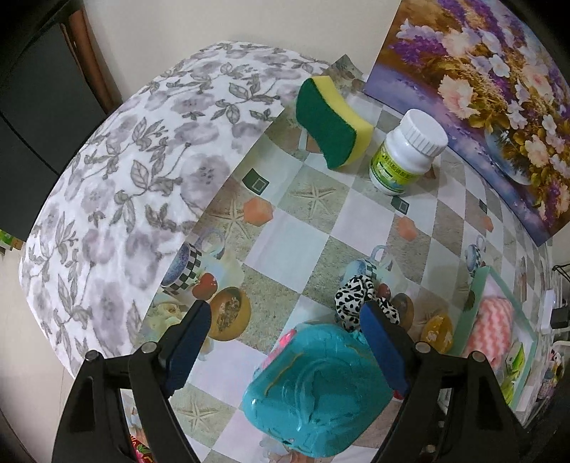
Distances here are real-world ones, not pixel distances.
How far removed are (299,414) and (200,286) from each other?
14.4cm

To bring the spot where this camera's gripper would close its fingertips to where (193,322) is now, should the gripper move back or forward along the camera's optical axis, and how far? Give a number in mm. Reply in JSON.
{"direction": "back", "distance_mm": 39}

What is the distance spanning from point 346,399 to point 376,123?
355 millimetres

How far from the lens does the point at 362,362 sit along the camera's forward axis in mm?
110

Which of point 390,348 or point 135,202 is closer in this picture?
point 390,348

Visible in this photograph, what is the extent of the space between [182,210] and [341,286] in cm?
18.7

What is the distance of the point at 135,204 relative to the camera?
0.714 ft

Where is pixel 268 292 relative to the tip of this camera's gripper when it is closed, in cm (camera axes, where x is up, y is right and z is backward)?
(-1.1, -1.4, -7.3)

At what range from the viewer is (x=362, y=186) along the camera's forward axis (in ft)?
0.811

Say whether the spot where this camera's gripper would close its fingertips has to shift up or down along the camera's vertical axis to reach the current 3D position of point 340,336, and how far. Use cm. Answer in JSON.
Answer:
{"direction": "down", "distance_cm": 1.8}

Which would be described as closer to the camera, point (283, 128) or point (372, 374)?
point (372, 374)

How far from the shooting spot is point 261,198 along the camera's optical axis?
0.740 ft

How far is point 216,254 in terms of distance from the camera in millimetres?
203

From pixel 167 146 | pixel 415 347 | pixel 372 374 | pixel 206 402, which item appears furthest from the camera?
pixel 167 146

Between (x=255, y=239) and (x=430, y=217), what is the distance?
0.751 ft

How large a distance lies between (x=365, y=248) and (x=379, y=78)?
306mm

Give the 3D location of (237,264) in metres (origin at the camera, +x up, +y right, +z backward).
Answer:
(-0.019, -0.044, -0.206)

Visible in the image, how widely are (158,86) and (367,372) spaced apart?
518mm

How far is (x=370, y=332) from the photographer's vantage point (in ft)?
0.321

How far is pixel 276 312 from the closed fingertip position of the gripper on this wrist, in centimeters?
7.6

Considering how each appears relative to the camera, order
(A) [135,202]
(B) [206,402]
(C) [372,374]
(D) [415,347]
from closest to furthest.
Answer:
(D) [415,347] → (C) [372,374] → (B) [206,402] → (A) [135,202]

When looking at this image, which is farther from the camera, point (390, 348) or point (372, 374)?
point (372, 374)

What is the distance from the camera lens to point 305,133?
256 millimetres

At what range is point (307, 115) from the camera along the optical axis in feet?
0.738

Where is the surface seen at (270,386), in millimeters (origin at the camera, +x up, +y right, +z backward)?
(-79, -7, -104)

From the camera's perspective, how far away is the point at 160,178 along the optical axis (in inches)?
9.04

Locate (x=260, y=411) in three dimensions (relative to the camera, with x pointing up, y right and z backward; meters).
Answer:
(-0.095, -0.013, -0.098)
